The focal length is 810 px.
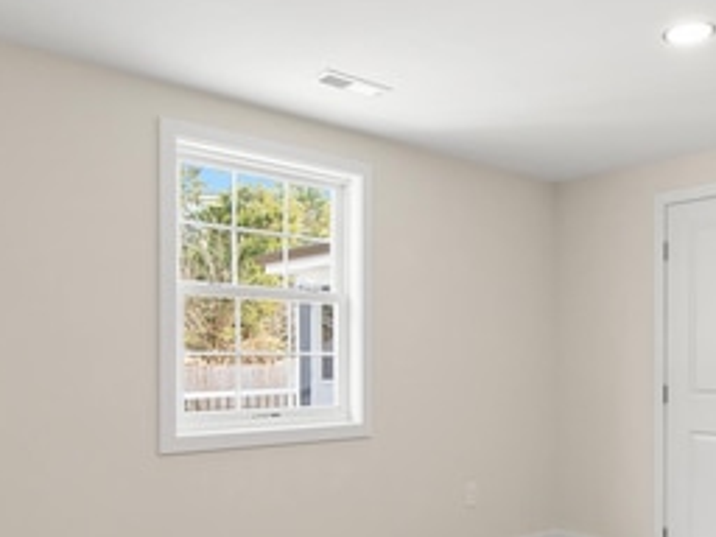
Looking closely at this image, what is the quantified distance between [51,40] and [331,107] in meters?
1.11

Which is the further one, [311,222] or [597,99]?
[311,222]

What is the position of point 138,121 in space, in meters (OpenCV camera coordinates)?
(-0.82, -0.54, 3.39)

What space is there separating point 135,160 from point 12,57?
0.51 metres

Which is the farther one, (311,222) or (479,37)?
(311,222)

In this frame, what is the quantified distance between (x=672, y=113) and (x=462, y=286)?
4.72 ft

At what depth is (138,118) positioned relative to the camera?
339cm

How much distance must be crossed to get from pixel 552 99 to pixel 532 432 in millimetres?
2102

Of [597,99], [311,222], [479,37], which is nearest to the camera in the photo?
[479,37]

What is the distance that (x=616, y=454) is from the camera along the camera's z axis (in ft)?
14.5

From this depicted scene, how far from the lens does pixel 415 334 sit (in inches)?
165

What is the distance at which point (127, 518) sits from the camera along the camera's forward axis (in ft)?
10.4

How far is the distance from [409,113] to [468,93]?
37 centimetres

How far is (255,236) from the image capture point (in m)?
3.82

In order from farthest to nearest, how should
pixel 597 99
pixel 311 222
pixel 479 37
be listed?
pixel 311 222, pixel 597 99, pixel 479 37

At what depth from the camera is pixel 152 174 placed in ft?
11.2

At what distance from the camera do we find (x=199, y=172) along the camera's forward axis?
369 centimetres

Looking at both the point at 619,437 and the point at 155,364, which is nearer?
the point at 155,364

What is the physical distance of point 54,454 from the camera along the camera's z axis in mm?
3047

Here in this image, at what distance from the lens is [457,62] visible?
309 centimetres

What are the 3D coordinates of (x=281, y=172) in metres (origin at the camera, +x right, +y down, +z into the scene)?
(-0.32, -0.42, 3.88)

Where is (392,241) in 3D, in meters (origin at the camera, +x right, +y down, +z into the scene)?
(0.20, -0.12, 4.14)

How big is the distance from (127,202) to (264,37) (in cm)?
86
